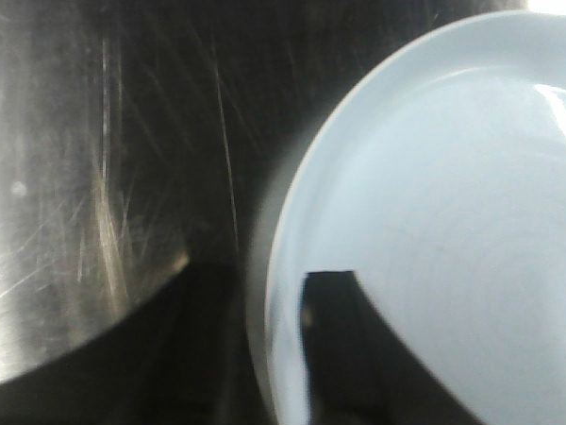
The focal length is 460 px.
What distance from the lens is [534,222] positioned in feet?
0.540

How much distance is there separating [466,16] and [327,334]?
0.450ft

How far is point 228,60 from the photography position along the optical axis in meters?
0.147

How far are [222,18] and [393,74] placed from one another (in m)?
0.057

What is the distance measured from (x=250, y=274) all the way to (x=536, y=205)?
4.00 inches

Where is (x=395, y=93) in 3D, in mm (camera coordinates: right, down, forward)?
(36, -38, 152)

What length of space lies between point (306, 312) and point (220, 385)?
2.7cm

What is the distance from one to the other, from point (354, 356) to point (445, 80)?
11.2 cm

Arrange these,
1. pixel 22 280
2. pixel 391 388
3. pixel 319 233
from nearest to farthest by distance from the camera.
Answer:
pixel 391 388 → pixel 22 280 → pixel 319 233

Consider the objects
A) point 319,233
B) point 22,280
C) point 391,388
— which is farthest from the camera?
point 319,233

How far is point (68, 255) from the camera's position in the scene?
132mm

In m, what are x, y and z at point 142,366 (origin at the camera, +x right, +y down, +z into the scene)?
(-0.021, 0.023, 0.069)

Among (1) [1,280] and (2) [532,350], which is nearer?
(1) [1,280]

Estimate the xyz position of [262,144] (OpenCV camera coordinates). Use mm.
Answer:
(-7, -21, 148)

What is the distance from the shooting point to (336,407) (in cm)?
7.1

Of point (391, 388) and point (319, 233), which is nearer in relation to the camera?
point (391, 388)

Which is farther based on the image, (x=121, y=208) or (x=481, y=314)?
(x=481, y=314)

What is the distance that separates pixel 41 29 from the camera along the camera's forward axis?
0.429ft

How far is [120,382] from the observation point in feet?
0.213

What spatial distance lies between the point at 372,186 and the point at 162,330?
9.1cm

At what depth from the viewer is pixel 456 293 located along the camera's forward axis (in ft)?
0.515

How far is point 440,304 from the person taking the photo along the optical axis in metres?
0.156

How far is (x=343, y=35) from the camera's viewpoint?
15.6cm
